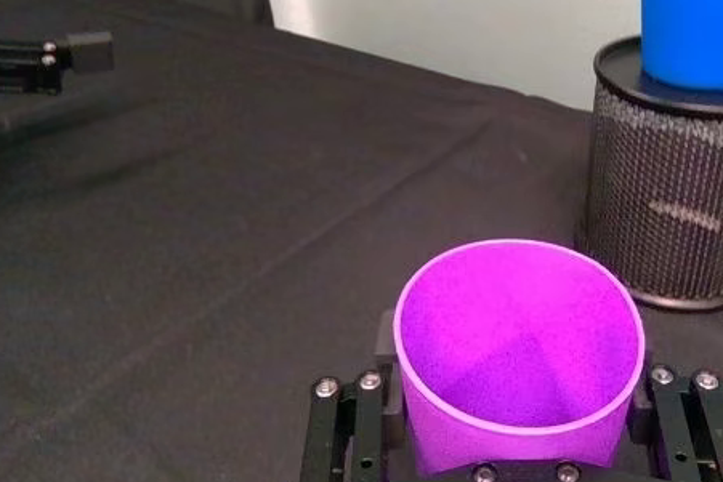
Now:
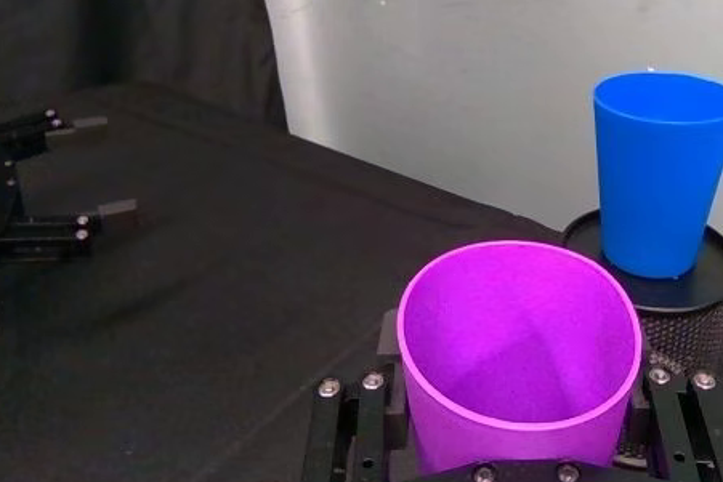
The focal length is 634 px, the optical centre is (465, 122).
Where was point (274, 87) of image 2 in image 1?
[264, 4]
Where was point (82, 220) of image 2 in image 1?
[49, 46]
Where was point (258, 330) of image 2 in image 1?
[251, 193]
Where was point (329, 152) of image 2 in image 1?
[321, 44]
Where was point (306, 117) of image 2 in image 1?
hidden
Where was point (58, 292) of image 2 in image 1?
[29, 161]
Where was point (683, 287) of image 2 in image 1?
out of view
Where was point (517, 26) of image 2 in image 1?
out of view
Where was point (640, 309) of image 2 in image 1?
[694, 111]
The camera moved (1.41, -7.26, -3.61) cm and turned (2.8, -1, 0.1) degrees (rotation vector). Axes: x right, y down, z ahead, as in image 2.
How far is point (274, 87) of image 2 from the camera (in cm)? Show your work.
Same point in image 1: (264, 4)
Lens distortion: small
With the camera's turn undone = (264, 4) rotated by (-2.8, 1, -0.1) degrees = (277, 37)
Shift in y = 37 - 87 = -50 px
Pixels from centre = 37 - 122 = -85 px
Depth = (focal length * move down - pixels from centre * move ahead) / shift = (634 * (-7.26) - (-85) * (-3.61)) / (-50) = (-4602.84 - 306.85) / (-50) = -4909.69 / (-50) = 98.2 cm
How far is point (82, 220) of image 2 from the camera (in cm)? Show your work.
Same point in image 1: (49, 46)
Lens distortion: small
With the camera's turn undone = (49, 46) rotated by (-2.8, 1, -0.1) degrees = (66, 79)
Shift in y = 79 - 220 = -141 px
Pixels from centre = 79 - 122 = -43 px
Depth = (focal length * move down - pixels from centre * move ahead) / shift = (634 * (-7.26) - (-43) * (-3.61)) / (-141) = (-4602.84 - 155.23) / (-141) = -4758.07 / (-141) = 33.7 cm
